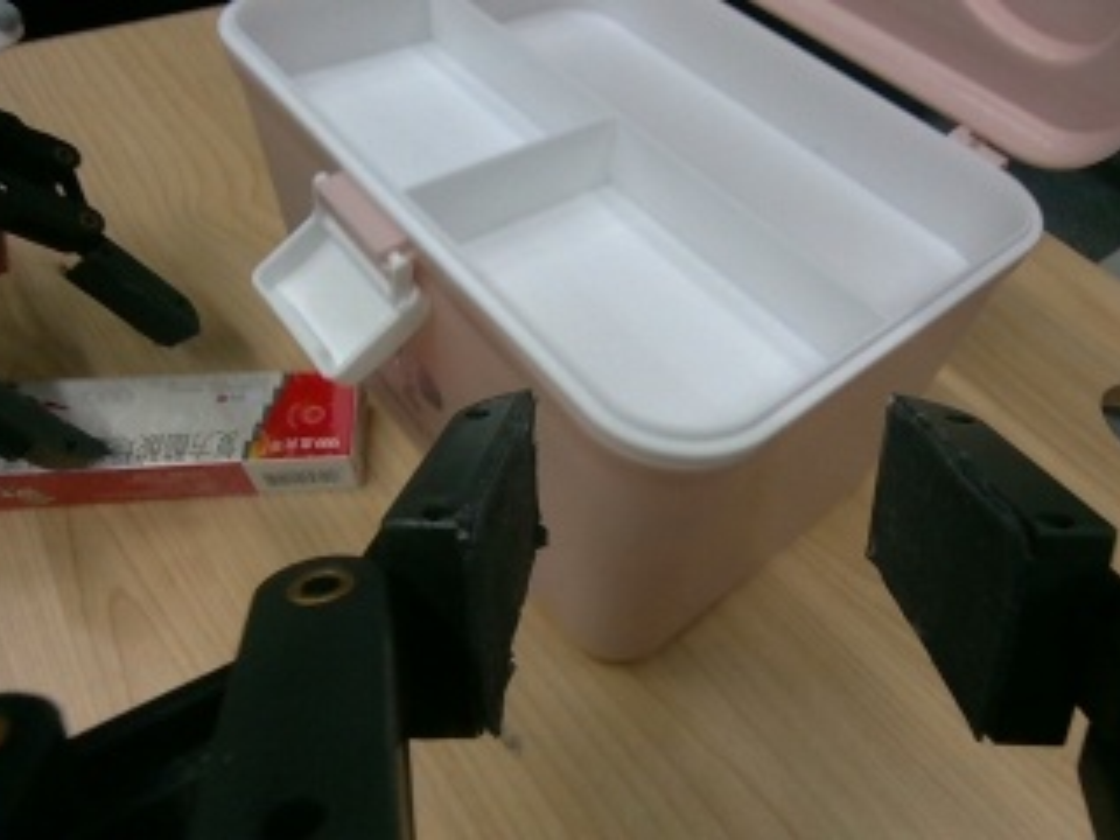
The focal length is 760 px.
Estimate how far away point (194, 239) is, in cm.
35.0
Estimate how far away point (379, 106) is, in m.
0.249
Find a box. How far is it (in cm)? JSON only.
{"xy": [229, 432], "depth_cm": 26.3}
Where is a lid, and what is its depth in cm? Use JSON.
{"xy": [1048, 71], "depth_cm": 22.6}
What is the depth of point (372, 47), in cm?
26.5
